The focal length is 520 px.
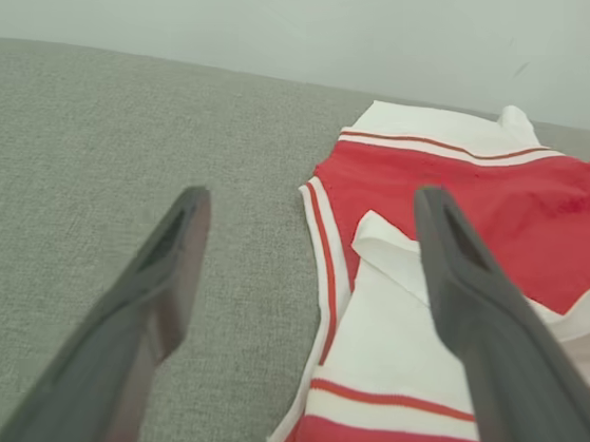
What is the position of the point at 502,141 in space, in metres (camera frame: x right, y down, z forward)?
(0.136, -0.052, 0.326)

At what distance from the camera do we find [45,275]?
0.22 m

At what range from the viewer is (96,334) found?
0.07m

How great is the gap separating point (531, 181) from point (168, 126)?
223mm

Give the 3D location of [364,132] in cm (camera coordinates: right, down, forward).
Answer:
(4.4, -5.7, 31.8)

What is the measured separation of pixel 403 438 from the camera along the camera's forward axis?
0.17 meters

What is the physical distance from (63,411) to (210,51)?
0.53 m

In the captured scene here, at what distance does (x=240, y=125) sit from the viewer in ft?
1.09

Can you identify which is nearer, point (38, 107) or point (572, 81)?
point (38, 107)

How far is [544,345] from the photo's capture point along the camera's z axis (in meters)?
0.07

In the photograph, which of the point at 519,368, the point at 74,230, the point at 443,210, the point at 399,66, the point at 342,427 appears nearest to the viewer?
the point at 519,368

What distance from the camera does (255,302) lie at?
0.726 feet

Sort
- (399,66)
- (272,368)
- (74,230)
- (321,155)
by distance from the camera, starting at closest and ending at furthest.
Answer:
(272,368), (74,230), (321,155), (399,66)

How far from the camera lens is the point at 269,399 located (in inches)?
7.53

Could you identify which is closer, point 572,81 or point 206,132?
point 206,132

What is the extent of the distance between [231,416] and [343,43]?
1.473 ft

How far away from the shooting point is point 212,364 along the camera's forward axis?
198mm

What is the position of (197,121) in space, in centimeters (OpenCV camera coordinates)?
(-6.3, -6.5, 32.9)

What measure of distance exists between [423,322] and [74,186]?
18.4cm

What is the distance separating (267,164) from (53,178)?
11.5cm

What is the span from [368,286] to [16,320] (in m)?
0.14

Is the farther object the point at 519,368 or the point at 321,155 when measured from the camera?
the point at 321,155

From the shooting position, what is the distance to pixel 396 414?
0.570ft
